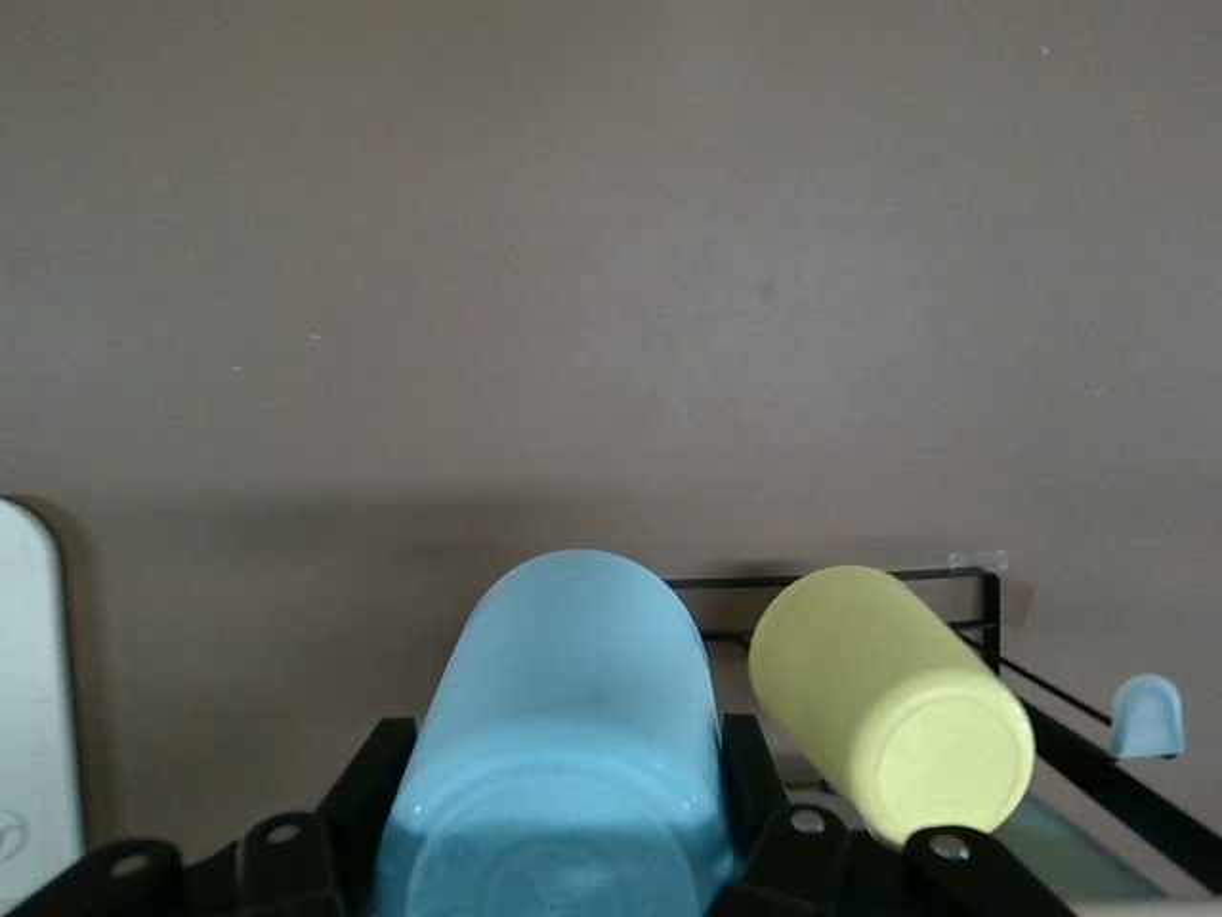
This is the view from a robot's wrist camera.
Operator: Can you tell me whether the yellow cup at (886, 700) or the light blue cup at (564, 736) is closer to the camera?
Robot: light blue cup
Operator: how long is the yellow cup at (886, 700) actually, not in the image
In centimetres, please.
Robot: 10.4
Operator: What's the yellow cup at (886, 700)'s width (centimetres)?
Robot: 6.1
